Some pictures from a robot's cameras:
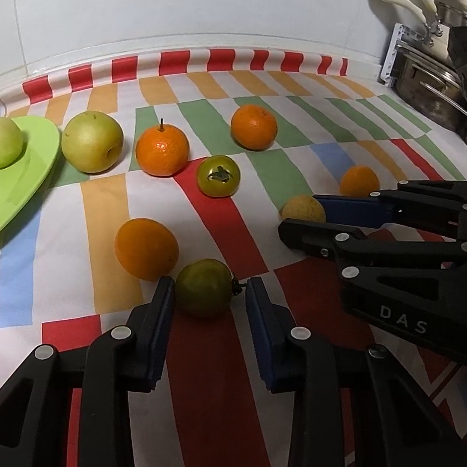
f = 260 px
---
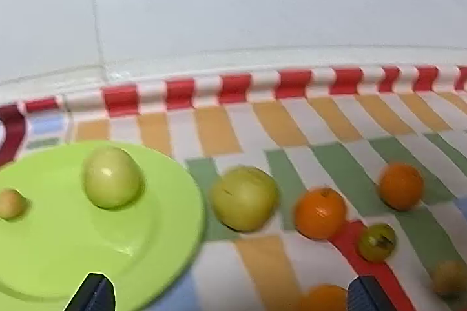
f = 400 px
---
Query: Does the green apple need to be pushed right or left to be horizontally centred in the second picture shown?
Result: right
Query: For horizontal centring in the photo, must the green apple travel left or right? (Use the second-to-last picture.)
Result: right
